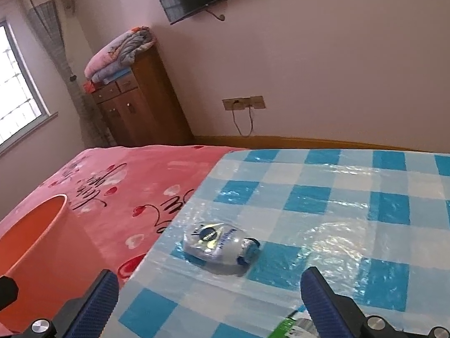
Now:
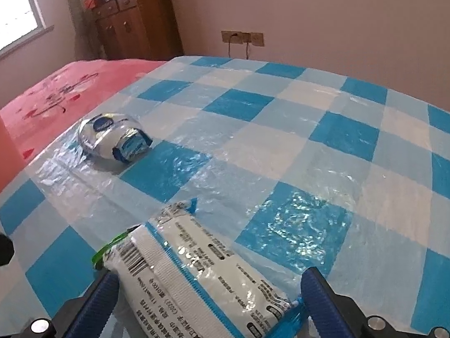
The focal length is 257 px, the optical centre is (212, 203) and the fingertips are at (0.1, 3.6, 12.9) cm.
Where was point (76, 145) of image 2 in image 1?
[183, 253]
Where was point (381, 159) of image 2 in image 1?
[415, 220]
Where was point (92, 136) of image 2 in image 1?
[203, 246]
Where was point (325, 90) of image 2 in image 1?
[363, 171]
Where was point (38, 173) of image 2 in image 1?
[152, 282]
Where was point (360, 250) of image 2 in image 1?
[418, 286]
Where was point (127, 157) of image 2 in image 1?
[247, 261]
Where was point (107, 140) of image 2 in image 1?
[227, 250]
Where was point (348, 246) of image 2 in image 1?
[411, 286]
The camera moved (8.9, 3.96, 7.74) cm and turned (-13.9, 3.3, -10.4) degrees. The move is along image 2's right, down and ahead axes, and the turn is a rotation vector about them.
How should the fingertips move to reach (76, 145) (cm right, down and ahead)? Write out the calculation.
Same point in image 1: (183, 253)
Lens distortion: too large to triangulate
Depth ~ 25.1 cm
Right of the camera ~ -15.0 cm
Down from the camera ~ -6.4 cm
Offset = (right, down, depth) - fingertips = (-15.0, -6.4, 25.1) - (0.1, 3.6, 12.9) = (-15.1, -10.0, 12.2) cm
Would closing now pinch that exact spot? no
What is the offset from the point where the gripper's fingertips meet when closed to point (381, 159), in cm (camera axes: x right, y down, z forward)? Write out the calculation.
Same point in image 1: (415, 220)
Lens distortion: too large to triangulate
Depth ~ 17.0 cm
Right of the camera ~ 13.4 cm
Down from the camera ~ -3.4 cm
Offset = (right, down, depth) - fingertips = (13.4, -3.4, 17.0) - (0.1, 3.6, 12.9) = (13.3, -7.0, 4.1) cm
Would closing now pinch that exact spot? no
